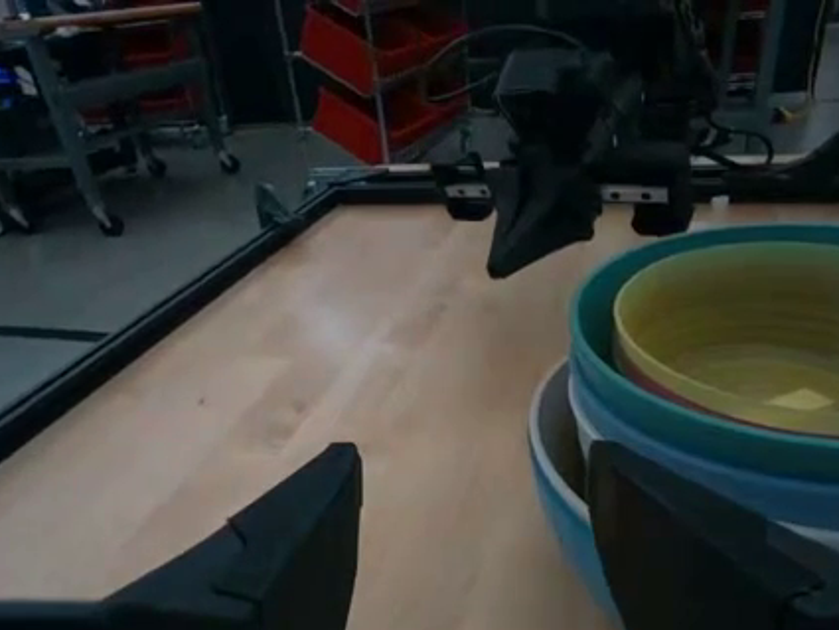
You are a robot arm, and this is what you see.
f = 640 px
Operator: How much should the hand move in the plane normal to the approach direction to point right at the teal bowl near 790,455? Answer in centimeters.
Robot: 8.5 cm to the right, 2.5 cm down.
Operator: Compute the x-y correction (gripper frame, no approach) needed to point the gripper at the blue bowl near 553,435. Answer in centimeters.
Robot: 3.9 cm to the right, 5.5 cm down.
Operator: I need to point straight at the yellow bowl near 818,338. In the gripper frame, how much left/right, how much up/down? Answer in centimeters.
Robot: 14.7 cm to the right, 2.3 cm down.
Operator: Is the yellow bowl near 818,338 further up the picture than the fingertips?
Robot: Yes.
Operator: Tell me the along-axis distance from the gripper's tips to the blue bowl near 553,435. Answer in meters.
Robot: 0.125 m.
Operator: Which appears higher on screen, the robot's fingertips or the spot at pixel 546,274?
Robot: The spot at pixel 546,274.
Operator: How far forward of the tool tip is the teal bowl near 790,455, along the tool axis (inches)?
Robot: 2.0 in.
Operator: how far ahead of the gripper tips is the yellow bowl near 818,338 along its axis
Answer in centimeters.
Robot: 14.7 cm.
